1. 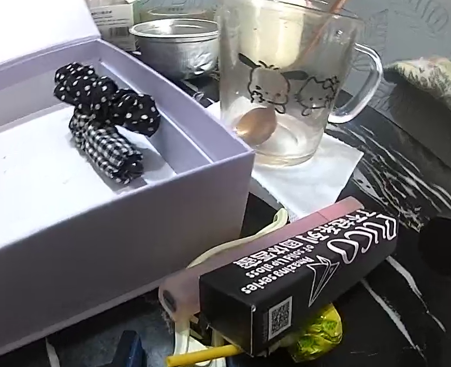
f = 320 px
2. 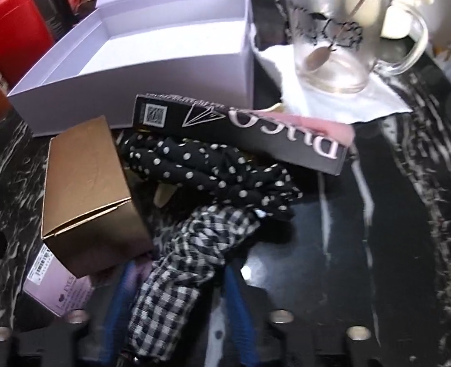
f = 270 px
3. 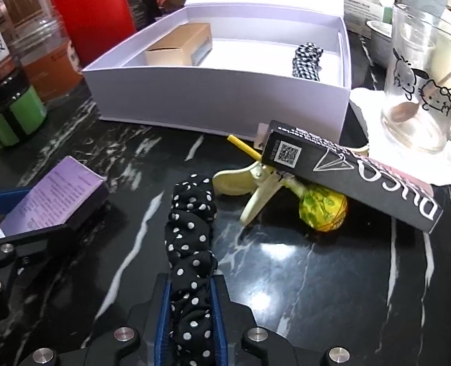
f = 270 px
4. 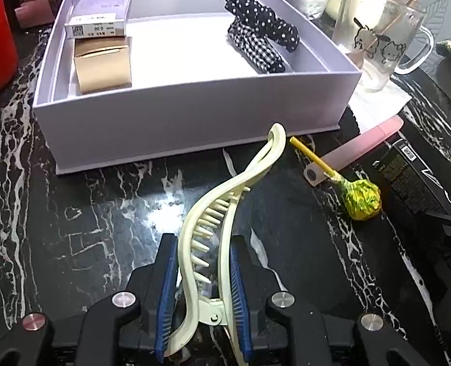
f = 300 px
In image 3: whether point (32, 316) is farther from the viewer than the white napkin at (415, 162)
no
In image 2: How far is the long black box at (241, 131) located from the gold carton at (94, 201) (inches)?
about 3 inches
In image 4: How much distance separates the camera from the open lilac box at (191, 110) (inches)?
about 7 inches
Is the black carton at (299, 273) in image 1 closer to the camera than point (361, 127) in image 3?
yes
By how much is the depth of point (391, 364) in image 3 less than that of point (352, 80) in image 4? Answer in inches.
4 inches
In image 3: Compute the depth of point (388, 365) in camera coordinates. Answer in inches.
about 4 inches
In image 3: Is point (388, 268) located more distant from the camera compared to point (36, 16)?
no
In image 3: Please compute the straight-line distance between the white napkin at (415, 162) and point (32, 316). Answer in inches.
about 12 inches
